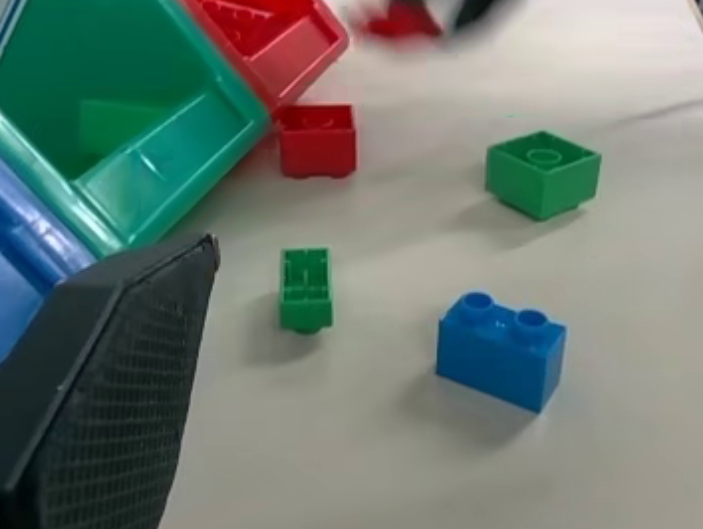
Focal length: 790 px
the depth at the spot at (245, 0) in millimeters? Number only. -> 428
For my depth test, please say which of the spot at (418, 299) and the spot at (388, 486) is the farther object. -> spot at (418, 299)
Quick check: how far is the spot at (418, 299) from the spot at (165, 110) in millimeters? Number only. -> 120
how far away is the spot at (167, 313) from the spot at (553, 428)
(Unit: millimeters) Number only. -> 148
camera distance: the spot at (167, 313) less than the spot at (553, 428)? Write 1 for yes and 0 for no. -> 1
